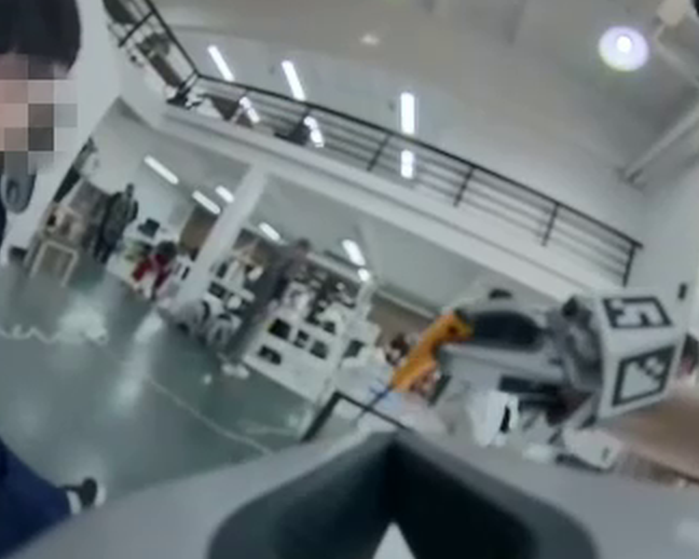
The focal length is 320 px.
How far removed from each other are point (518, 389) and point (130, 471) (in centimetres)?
165.6

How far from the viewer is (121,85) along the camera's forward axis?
374.8cm

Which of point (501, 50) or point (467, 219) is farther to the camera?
point (501, 50)

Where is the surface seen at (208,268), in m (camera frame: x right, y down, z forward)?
(-1.823, -0.132, 4.073)

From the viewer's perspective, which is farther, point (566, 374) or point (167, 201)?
point (167, 201)

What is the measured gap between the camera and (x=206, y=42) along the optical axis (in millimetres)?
6735

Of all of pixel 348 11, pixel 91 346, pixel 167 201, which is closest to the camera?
pixel 91 346

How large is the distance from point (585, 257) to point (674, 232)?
118.8 centimetres

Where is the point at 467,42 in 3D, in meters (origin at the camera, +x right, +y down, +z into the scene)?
(1.845, -3.913, 4.361)

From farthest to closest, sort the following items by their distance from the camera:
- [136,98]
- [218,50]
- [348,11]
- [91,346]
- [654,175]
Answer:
[218,50] > [348,11] > [136,98] > [654,175] > [91,346]

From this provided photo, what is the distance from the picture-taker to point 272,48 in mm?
6275

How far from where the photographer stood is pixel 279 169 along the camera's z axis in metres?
4.237

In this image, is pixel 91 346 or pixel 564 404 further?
pixel 91 346

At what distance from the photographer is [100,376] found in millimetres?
1768

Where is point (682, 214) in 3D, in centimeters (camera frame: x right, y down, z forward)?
(398.4, -76.7, 270.1)

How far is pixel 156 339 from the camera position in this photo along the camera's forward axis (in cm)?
299.4

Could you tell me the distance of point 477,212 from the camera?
4051mm

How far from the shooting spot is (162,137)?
202.63 inches

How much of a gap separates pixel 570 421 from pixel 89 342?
283.2 cm

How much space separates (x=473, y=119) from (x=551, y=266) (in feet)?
8.550

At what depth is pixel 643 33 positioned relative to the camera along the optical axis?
8.412 feet

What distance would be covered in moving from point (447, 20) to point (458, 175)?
300.0cm

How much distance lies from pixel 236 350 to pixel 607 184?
213.47 inches
